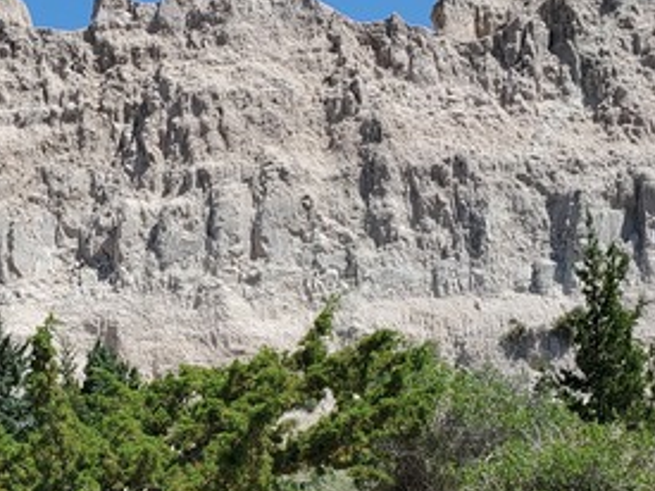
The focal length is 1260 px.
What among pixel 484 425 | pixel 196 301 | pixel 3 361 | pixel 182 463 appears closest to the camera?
pixel 182 463

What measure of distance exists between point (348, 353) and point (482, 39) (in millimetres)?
58432

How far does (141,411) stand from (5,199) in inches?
1928

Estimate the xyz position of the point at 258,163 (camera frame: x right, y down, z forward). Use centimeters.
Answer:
(-332, -389, 6065)

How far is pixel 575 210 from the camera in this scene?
60.6 meters

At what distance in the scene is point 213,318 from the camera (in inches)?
2175

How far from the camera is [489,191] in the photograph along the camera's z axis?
60.9 metres

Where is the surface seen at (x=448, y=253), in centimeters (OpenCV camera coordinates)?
(537, 43, 5946)

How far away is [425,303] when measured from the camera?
57759 millimetres

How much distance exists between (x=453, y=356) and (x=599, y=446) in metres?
43.9

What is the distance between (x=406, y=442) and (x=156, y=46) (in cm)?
5415

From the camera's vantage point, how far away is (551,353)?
55.3 m

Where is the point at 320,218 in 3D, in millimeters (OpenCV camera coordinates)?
(-408, -1250, 59589)

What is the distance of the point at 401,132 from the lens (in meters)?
62.3

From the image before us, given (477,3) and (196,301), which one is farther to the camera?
(477,3)

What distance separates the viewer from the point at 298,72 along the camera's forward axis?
64834 millimetres

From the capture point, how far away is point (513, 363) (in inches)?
2147

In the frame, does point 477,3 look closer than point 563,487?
No

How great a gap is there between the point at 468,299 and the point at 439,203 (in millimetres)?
5063

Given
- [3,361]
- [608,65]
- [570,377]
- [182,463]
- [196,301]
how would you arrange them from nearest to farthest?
1. [182,463]
2. [570,377]
3. [3,361]
4. [196,301]
5. [608,65]

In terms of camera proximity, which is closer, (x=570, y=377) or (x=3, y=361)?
(x=570, y=377)

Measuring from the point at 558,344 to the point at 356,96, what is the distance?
16171 millimetres

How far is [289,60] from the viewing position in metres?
65.4
